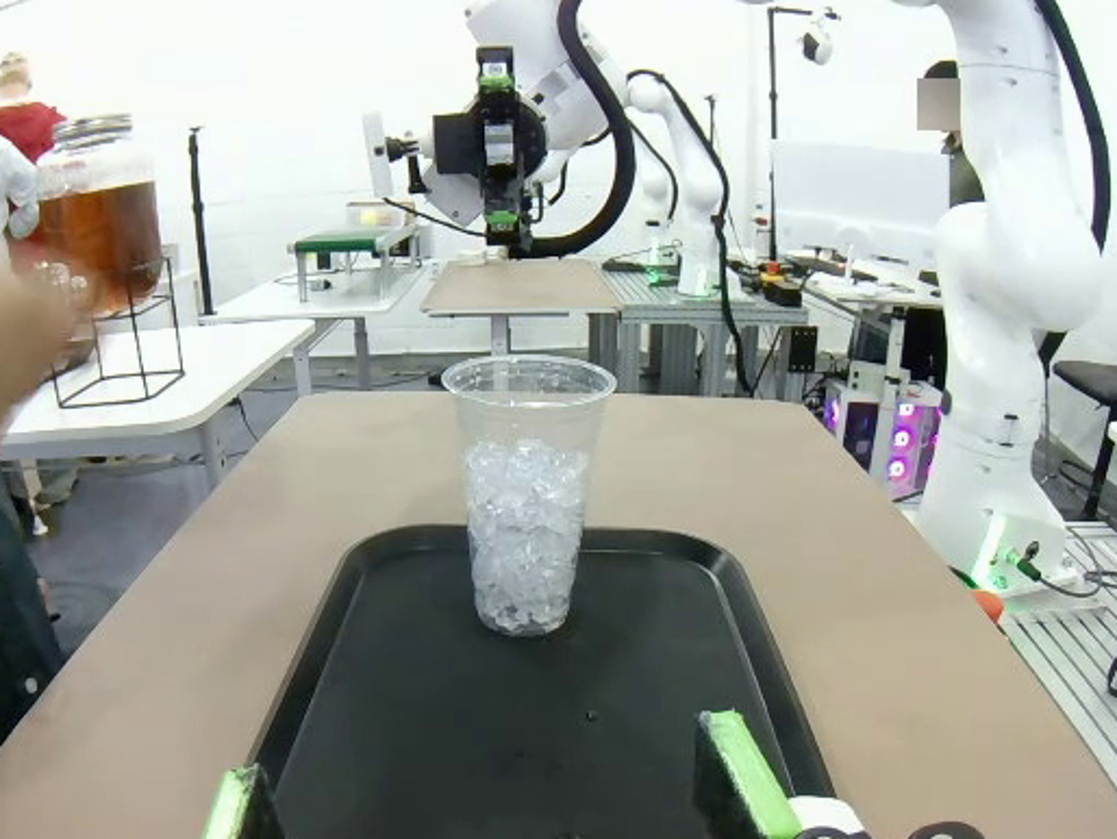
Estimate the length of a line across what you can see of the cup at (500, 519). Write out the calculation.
Real size ≈ 15.3 cm
Endpoints: (480, 615), (535, 356)
Size in the image = √((535 − 480)² + (615 − 356)²) = 265 px
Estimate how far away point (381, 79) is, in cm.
299.3
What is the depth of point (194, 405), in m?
0.915
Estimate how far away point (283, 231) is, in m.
3.336
